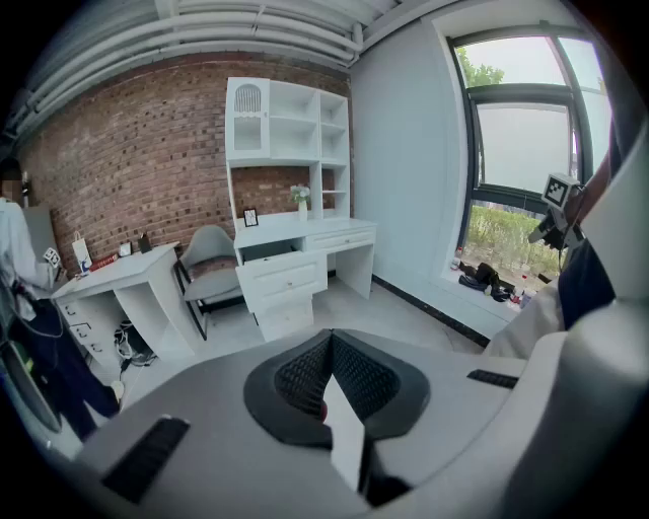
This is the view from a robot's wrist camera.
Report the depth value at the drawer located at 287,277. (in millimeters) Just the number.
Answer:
617
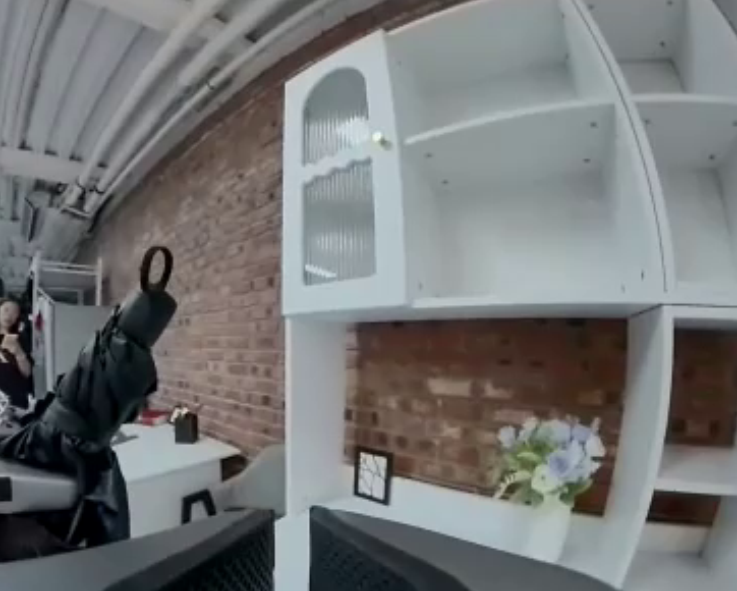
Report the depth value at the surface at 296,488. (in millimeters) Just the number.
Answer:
634
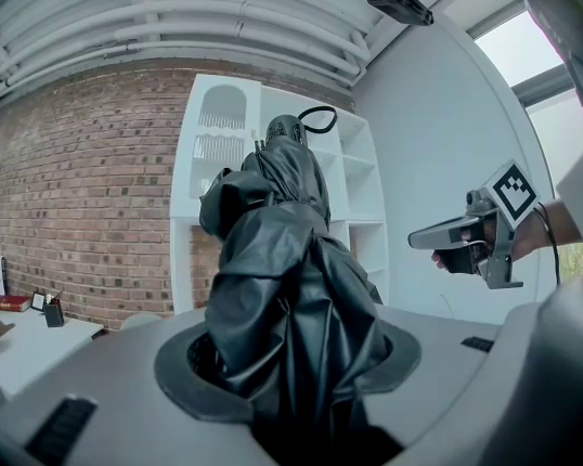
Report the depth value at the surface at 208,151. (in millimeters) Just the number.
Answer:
488
